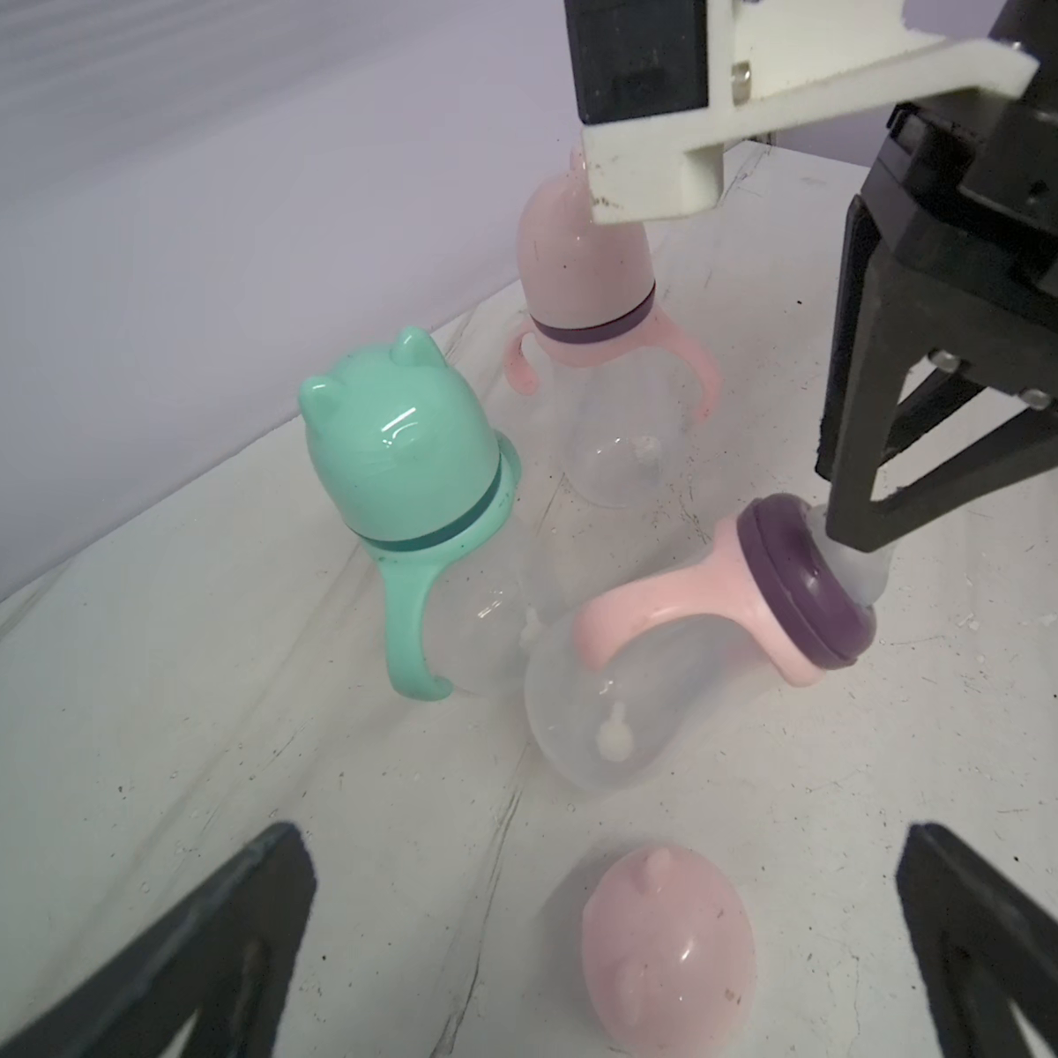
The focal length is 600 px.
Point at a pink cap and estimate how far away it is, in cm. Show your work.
Position in the image: (666, 931)
Edges: (582, 951), (754, 951)
Span in pixels = 754 - 582 = 172 px
Actual span ~ 6.2 cm
Distance from the camera = focal length * actual span / span in pixels = 600 * 6.2 / 172 = 21.6 cm
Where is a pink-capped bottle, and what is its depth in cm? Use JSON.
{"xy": [743, 622], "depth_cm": 20.4}
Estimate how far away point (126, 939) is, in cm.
28.2
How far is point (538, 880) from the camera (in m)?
0.271
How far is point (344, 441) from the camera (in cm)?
20.5
